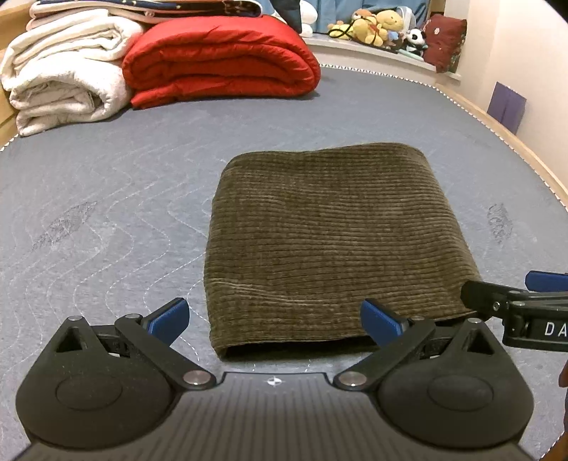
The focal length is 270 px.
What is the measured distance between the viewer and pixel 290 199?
0.261 metres

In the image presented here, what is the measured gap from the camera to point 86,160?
1.648ft

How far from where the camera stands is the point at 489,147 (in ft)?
2.220

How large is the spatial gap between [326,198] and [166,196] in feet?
0.908

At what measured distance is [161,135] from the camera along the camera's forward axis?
57.0 centimetres

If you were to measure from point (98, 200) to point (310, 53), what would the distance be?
646mm

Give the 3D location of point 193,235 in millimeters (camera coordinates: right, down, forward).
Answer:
(-112, -4, 357)

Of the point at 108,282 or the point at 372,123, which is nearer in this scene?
the point at 108,282

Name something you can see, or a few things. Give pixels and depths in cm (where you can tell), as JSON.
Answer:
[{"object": "rolled white blanket", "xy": [64, 71]}, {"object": "folded red quilt", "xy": [220, 60], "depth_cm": 63.0}, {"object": "olive-brown corduroy pants", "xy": [333, 241], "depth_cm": 23.5}, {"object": "grey quilted mattress", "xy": [106, 198], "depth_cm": 40.7}]

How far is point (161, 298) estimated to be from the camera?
28.9cm

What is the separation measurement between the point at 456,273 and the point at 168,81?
86.8cm

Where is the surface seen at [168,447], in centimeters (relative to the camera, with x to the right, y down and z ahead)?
(-2.1, 4.2, 3.7)

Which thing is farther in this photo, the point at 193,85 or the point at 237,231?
the point at 193,85

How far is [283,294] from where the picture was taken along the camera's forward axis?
0.678ft

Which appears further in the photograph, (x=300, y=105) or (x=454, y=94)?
(x=454, y=94)

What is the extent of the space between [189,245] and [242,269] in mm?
154

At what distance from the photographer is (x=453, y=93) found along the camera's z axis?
101.6 cm

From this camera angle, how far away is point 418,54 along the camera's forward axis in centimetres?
110.3
